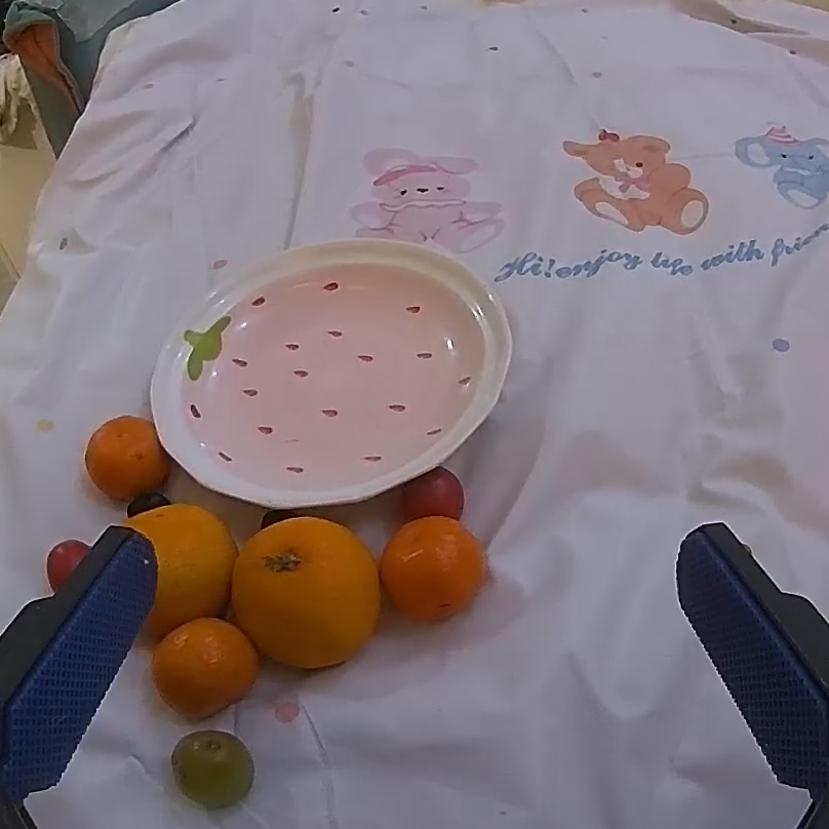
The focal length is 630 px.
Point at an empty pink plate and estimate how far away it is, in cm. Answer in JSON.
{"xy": [490, 325], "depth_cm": 35.1}
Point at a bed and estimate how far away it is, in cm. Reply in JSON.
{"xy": [752, 408], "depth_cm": 29.8}
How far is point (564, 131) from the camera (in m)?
0.519
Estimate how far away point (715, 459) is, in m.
0.284
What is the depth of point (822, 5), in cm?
75.3
